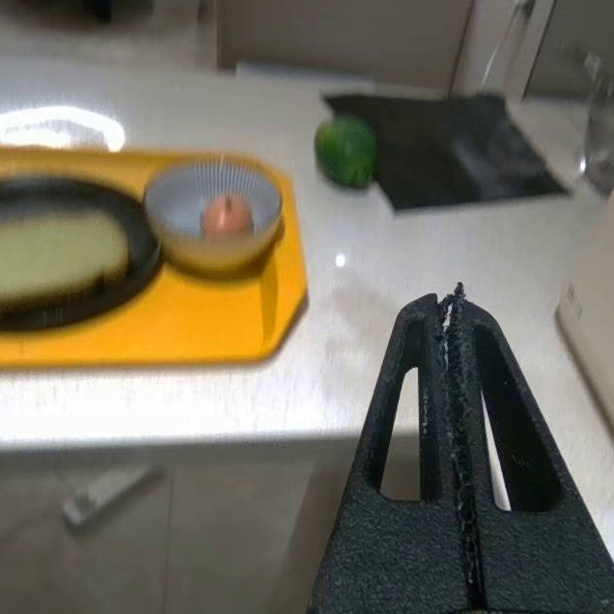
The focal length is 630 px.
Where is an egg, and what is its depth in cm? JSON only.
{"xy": [228, 213], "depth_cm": 53.8}
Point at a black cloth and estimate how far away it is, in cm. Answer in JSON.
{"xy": [455, 155], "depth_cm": 77.3}
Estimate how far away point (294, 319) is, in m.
0.53
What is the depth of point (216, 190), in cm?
57.0
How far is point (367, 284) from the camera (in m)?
0.58
